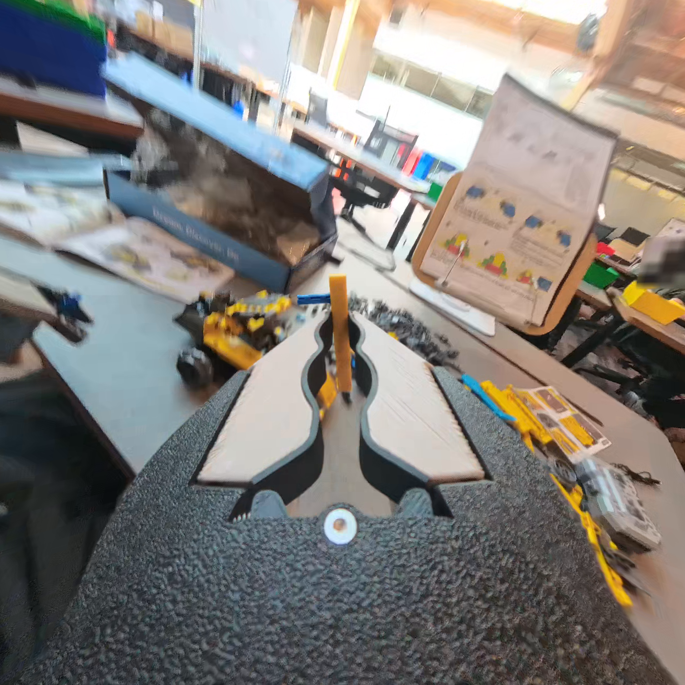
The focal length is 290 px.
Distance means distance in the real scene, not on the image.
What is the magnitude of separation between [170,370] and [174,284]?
15.1 centimetres

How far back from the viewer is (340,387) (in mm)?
164

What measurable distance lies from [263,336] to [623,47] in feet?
22.448

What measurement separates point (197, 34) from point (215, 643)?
3.343 m

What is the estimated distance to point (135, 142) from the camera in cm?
64.6

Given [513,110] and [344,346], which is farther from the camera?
[513,110]

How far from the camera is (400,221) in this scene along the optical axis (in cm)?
211.1

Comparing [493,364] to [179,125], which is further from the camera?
[493,364]

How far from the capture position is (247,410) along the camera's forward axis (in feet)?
0.262

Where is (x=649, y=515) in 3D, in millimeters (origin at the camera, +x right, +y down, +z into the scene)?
(425, 239, 397)

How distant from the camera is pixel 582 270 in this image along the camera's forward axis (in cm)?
58.8

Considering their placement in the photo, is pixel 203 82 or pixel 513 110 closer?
pixel 513 110

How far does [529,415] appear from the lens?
435 mm

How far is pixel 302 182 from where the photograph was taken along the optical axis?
359 mm

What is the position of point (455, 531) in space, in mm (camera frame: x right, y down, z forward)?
(20, 34, 51)

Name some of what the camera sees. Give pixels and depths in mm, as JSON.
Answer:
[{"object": "open box", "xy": [229, 222], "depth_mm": 450}]

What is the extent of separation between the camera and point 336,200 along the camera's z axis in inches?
108.41

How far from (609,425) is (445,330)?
0.352 m
